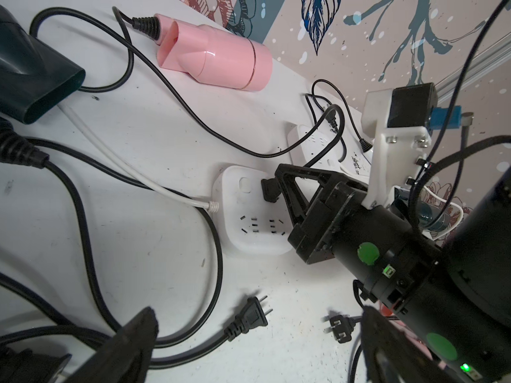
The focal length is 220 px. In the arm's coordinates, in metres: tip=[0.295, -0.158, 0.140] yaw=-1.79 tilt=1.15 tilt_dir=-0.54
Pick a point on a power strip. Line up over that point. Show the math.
Power strip: at (252, 223)
Going straight down, the gripper lands at: (168, 331)
Error right in the image: about 0.061 m
Error up in the image: about 0.095 m
Image right, in the arm's axes = (cos(yaw), sin(yaw)) = (cos(-1.79), sin(-1.79)) = (-0.217, -0.976)
Image up, in the arm's axes = (-sin(yaw), cos(yaw)) = (0.976, -0.217)
Move = error right * image right + error up * image up = 0.061 * (-0.217, -0.976) + 0.095 * (0.976, -0.217) = (0.079, -0.080) m
Target = tip + move = (0.295, -0.158) + (0.079, -0.080) = (0.374, -0.238) m
Length of the move = sqrt(0.079^2 + (-0.080)^2) = 0.112 m
Lined up already (within 0.02 m)? 0.112 >= 0.02, so no
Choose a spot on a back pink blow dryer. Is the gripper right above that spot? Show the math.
Back pink blow dryer: at (220, 58)
Going straight down, the gripper lands at: (168, 331)
Error right in the image: about -0.013 m, ignoring height (the point only appears right of the landing spot because of the viewpoint)
Error up in the image: about 0.286 m
Image right, in the arm's axes = (cos(yaw), sin(yaw)) = (cos(-1.79), sin(-1.79)) = (-0.217, -0.976)
Image up, in the arm's axes = (-sin(yaw), cos(yaw)) = (0.976, -0.217)
Move = error right * image right + error up * image up = -0.013 * (-0.217, -0.976) + 0.286 * (0.976, -0.217) = (0.282, -0.049) m
Target = tip + move = (0.295, -0.158) + (0.282, -0.049) = (0.577, -0.207) m
Length of the move = sqrt(0.282^2 + (-0.049)^2) = 0.286 m
Lined up (within 0.02 m)? 0.286 >= 0.02, so no
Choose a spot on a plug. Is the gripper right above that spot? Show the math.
Plug: at (342, 323)
Going straight down, the gripper lands at: (168, 331)
Error right in the image: about 0.206 m
Error up in the image: about 0.011 m
Image right, in the arm's axes = (cos(yaw), sin(yaw)) = (cos(-1.79), sin(-1.79)) = (-0.217, -0.976)
Image up, in the arm's axes = (-sin(yaw), cos(yaw)) = (0.976, -0.217)
Move = error right * image right + error up * image up = 0.206 * (-0.217, -0.976) + 0.011 * (0.976, -0.217) = (-0.034, -0.203) m
Target = tip + move = (0.295, -0.158) + (-0.034, -0.203) = (0.261, -0.361) m
Length of the move = sqrt((-0.034)^2 + (-0.203)^2) = 0.206 m
Lined up (within 0.02 m)? 0.206 >= 0.02, so no
